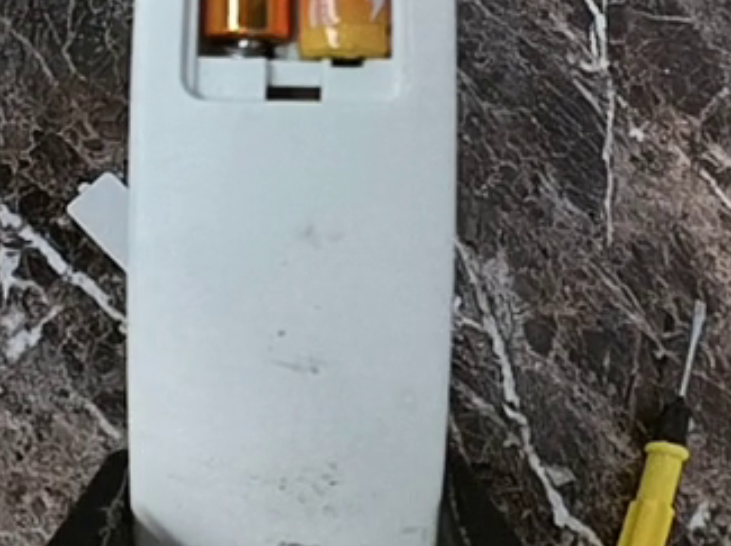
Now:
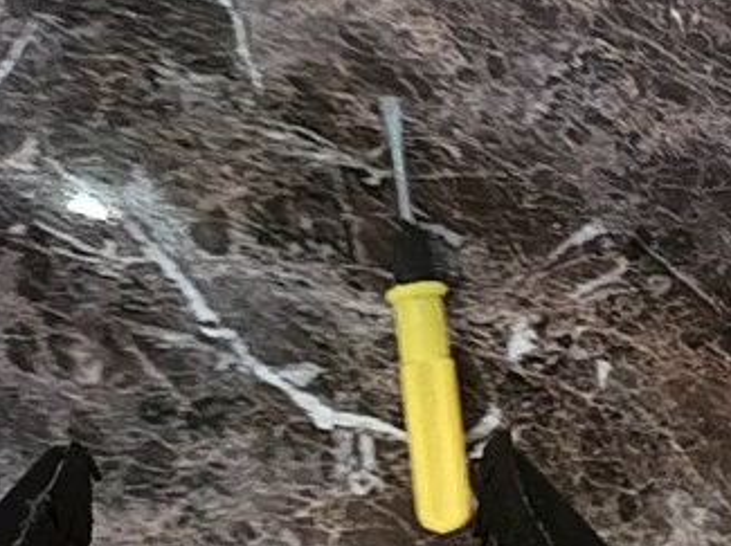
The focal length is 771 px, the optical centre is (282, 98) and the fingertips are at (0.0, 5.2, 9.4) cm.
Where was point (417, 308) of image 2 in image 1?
[671, 463]
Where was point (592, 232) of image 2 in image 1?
out of view
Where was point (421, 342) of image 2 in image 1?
[664, 489]
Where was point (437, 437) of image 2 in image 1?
out of view
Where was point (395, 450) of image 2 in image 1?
out of view
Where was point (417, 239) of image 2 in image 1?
[683, 413]
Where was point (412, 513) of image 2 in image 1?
out of view
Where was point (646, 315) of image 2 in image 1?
out of view
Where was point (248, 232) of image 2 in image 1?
[565, 347]
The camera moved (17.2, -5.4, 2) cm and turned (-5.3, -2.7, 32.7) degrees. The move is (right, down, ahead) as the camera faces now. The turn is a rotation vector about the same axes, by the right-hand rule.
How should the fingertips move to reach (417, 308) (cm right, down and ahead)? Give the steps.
In image 1: (671, 463)
Lens distortion: too large to triangulate
Estimated depth ≈ 23.6 cm
Right of the camera ≈ 4.3 cm
Down from the camera ≈ 6.7 cm
Offset = (right, down, depth) - fingertips = (4.3, 6.7, 23.6) - (0.0, 5.2, 9.4) = (4.3, 1.5, 14.2) cm
Is that point where the fingertips would close? no
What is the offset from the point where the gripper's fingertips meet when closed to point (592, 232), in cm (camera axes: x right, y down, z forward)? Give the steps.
In image 1: out of view, so can't triangulate
Estimated depth ≈ 25.2 cm
Right of the camera ≈ 10.9 cm
Down from the camera ≈ 4.7 cm
Offset = (right, down, depth) - fingertips = (10.9, 4.7, 25.2) - (0.0, 5.2, 9.4) = (10.9, -0.5, 15.8) cm
Is that point where the fingertips would close? no
